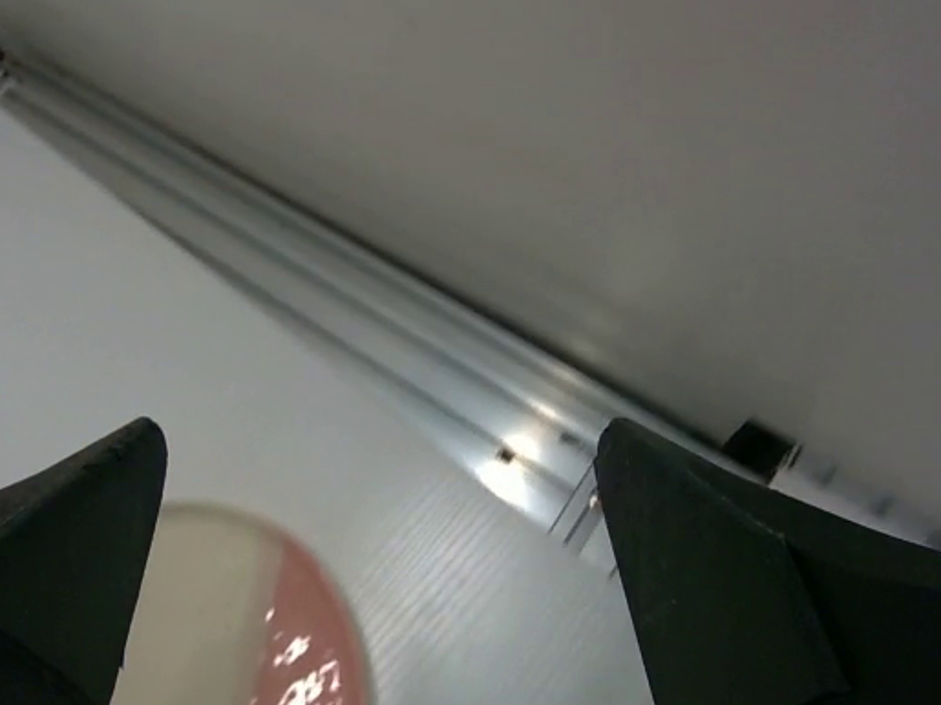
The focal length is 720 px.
Lateral shift needed to align the end effector with the salmon-pink plate located at column 242, row 669?

That's 7cm left.

If we only count the gripper's forward direction, how far is the salmon-pink plate located at column 242, row 669 from the fingertips?

Approximately 3cm.

